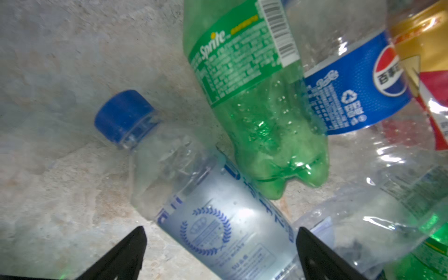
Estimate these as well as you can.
In the camera image, the green bottle near (240, 49) is absent from which side of the blue cap near (125, 110): right or left? -> Left.
If I put my fingers on the left side of the green bottle near (240, 49), from the camera's view, are they between the green bottle near (240, 49) and the blue cap near (125, 110)? -> Yes.
